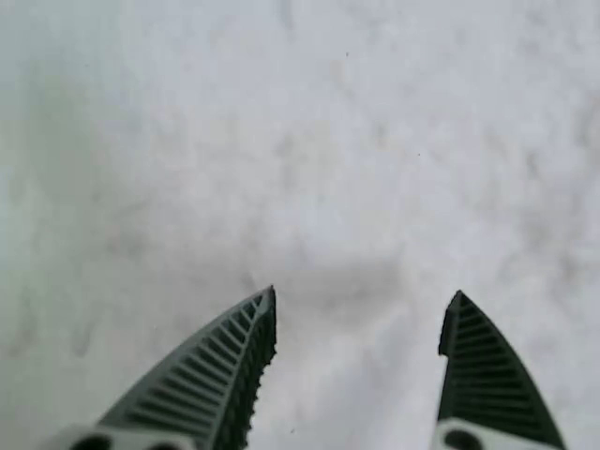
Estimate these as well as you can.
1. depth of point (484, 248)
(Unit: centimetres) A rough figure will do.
12 cm
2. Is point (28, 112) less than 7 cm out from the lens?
no
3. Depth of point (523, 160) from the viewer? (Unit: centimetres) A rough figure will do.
12 cm
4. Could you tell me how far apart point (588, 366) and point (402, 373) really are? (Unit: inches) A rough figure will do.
2 in
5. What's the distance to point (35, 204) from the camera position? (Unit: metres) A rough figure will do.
0.14 m
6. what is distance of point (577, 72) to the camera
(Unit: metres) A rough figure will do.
0.12 m
